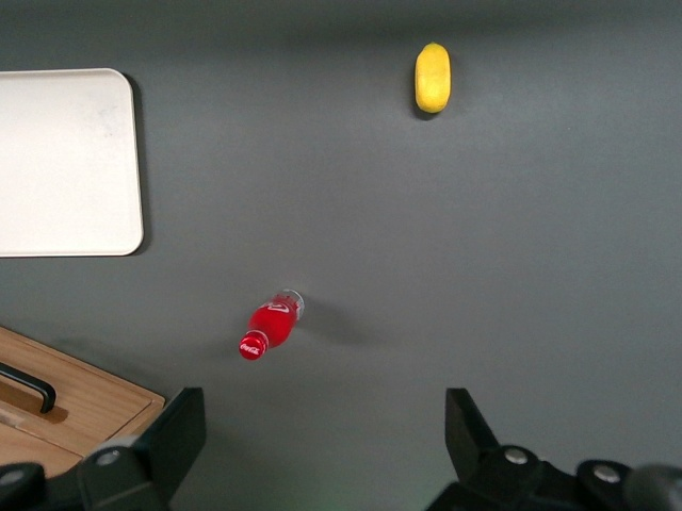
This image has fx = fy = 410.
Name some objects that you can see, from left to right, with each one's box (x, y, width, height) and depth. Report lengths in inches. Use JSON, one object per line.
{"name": "white tray", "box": [0, 69, 143, 188], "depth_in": 23.9}
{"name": "wooden drawer box", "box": [0, 328, 164, 149], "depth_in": 22.7}
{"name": "red bottle", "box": [240, 290, 65, 70], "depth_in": 19.9}

